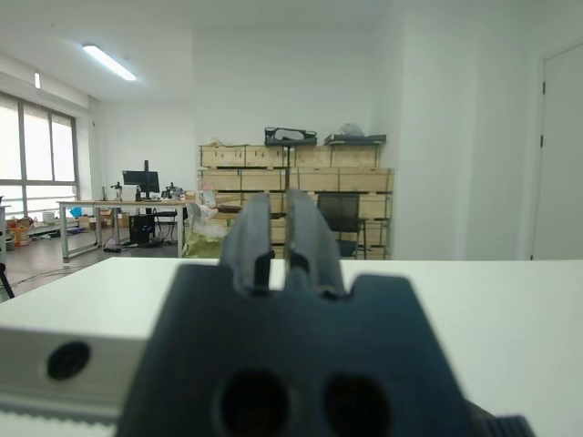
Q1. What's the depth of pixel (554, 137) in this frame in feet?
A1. Approximately 7.1 feet

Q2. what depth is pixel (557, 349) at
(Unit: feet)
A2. Approximately 1.0 feet

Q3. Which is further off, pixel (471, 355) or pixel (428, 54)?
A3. Pixel (428, 54)

